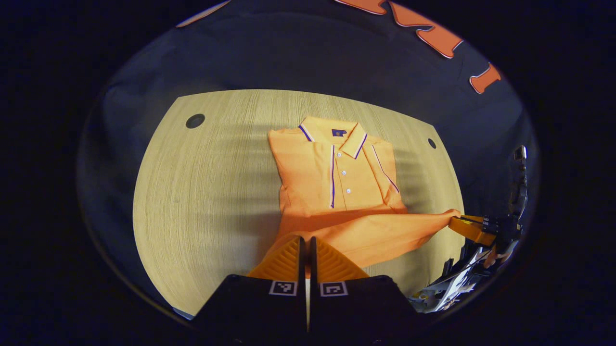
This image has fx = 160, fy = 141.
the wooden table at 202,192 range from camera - 26.4 cm
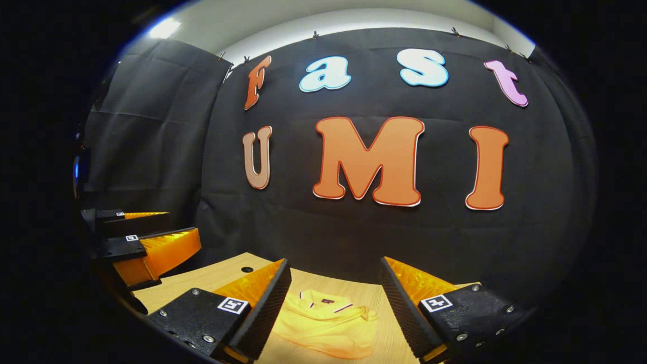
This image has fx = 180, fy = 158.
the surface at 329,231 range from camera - 61.1 cm
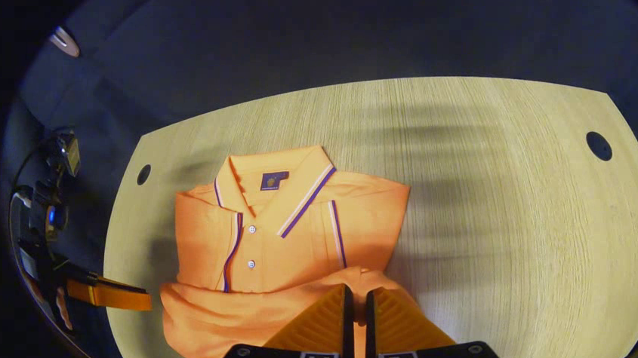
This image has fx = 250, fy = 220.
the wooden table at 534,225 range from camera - 17.7 cm
